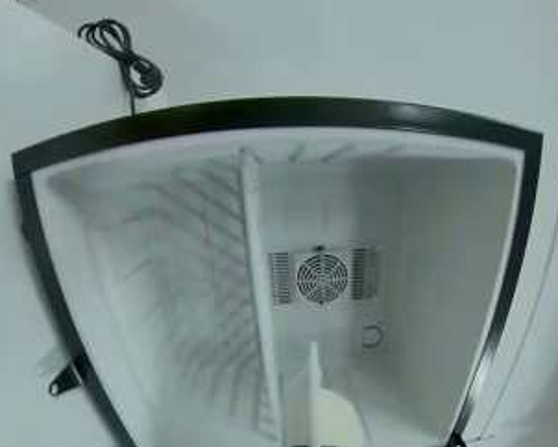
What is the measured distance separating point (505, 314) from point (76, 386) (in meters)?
0.457

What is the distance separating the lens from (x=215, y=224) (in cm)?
41.9

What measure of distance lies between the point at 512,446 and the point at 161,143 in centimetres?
241.3

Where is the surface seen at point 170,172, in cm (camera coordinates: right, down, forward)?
(-15.0, -7.4, 39.7)

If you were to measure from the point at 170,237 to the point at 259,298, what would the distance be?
20.9cm

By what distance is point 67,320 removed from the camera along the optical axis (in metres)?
0.224

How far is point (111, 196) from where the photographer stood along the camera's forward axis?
30.8cm

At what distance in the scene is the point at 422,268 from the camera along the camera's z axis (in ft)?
1.171

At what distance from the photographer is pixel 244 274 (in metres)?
0.433

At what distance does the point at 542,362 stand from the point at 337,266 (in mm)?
1543

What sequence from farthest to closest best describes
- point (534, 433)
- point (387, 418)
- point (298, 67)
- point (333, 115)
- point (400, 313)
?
1. point (534, 433)
2. point (298, 67)
3. point (400, 313)
4. point (387, 418)
5. point (333, 115)

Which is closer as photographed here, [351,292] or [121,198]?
[121,198]

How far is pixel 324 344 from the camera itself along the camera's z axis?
17.85 inches

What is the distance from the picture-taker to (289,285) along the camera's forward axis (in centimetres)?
43.5

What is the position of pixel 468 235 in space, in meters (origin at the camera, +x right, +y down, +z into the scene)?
(0.202, 0.003, 0.264)

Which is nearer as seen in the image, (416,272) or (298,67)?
(416,272)

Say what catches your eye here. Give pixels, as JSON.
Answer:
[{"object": "plate", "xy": [320, 405]}]

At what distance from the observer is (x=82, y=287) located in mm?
239
